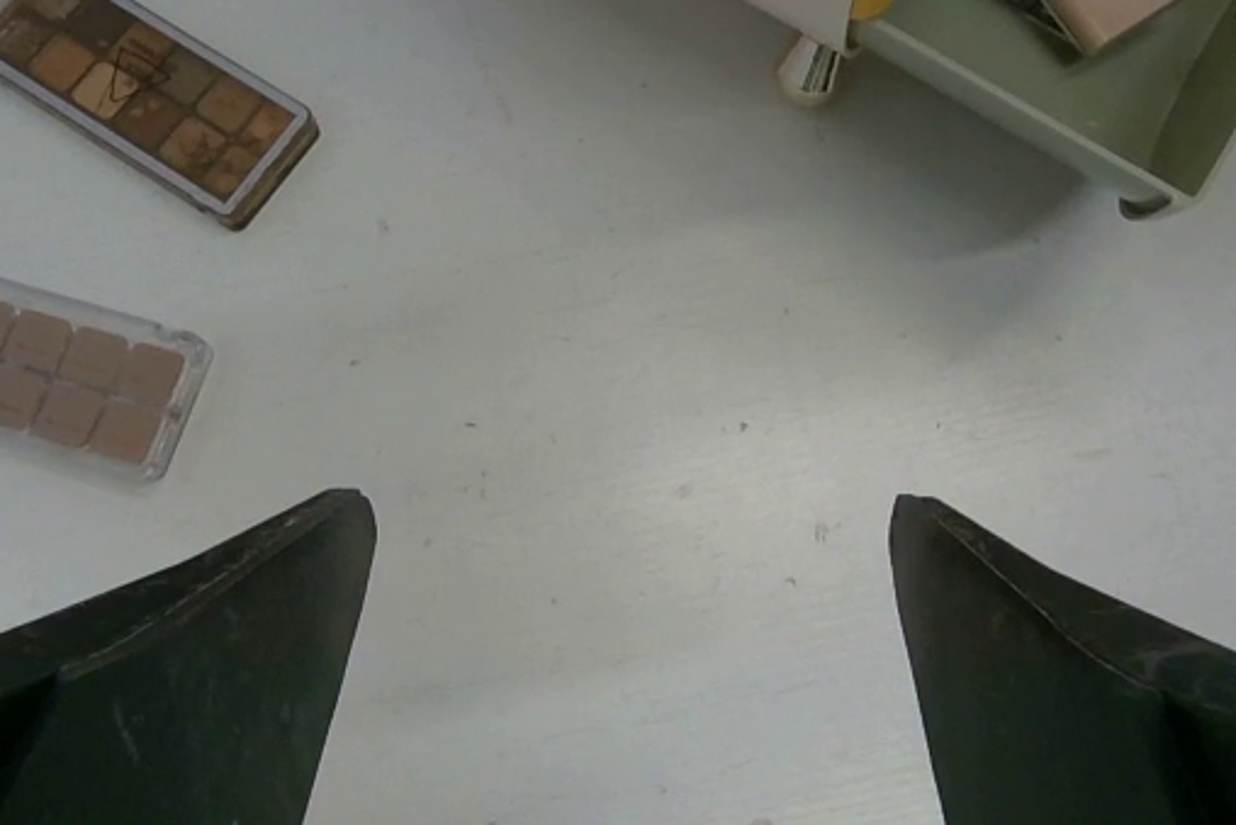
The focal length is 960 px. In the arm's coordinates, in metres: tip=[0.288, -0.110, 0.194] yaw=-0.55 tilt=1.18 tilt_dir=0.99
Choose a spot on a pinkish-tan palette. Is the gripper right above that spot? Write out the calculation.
Pinkish-tan palette: at (35, 366)
Going straight down, the gripper lands at: (616, 611)
Offset right in the picture ≈ -0.199 m
Offset up in the picture ≈ 0.078 m
Picture right, in the arm's axes = (cos(yaw), sin(yaw)) = (cos(-0.55), sin(-0.55)) = (0.853, -0.523)
Picture up, in the arm's axes = (-sin(yaw), cos(yaw)) = (0.523, 0.853)
Move = offset right * picture right + offset up * picture up = -0.199 * (0.853, -0.523) + 0.078 * (0.523, 0.853) = (-0.129, 0.171) m
New position = tip + move = (0.288, -0.110) + (-0.129, 0.171) = (0.159, 0.061) m
Distance to move = sqrt((-0.129)^2 + 0.171^2) = 0.214 m
Lined up (within 0.02 m)? 0.214 >= 0.02, so no
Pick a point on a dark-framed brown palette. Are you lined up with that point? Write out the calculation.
Dark-framed brown palette: at (137, 86)
Going straight down, the gripper lands at: (616, 611)
Offset right in the picture ≈ -0.181 m
Offset up in the picture ≈ 0.187 m
Picture right, in the arm's axes = (cos(yaw), sin(yaw)) = (cos(-0.55), sin(-0.55)) = (0.853, -0.523)
Picture up, in the arm's axes = (-sin(yaw), cos(yaw)) = (0.523, 0.853)
Move = offset right * picture right + offset up * picture up = -0.181 * (0.853, -0.523) + 0.187 * (0.523, 0.853) = (-0.057, 0.254) m
New position = tip + move = (0.288, -0.110) + (-0.057, 0.254) = (0.231, 0.144) m
Distance to move = sqrt((-0.057)^2 + 0.254^2) = 0.260 m
Lined up (within 0.02 m)? 0.260 >= 0.02, so no
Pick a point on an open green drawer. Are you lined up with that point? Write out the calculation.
Open green drawer: at (1166, 83)
Going straight down, the gripper lands at: (616, 611)
Offset right in the picture ≈ 0.199 m
Offset up in the picture ≈ 0.189 m
Picture right, in the arm's axes = (cos(yaw), sin(yaw)) = (cos(-0.55), sin(-0.55)) = (0.853, -0.523)
Picture up, in the arm's axes = (-sin(yaw), cos(yaw)) = (0.523, 0.853)
Move = offset right * picture right + offset up * picture up = 0.199 * (0.853, -0.523) + 0.189 * (0.523, 0.853) = (0.269, 0.057) m
New position = tip + move = (0.288, -0.110) + (0.269, 0.057) = (0.557, -0.053) m
Distance to move = sqrt(0.269^2 + 0.057^2) = 0.275 m
Lined up (within 0.02 m)? 0.275 >= 0.02, so no
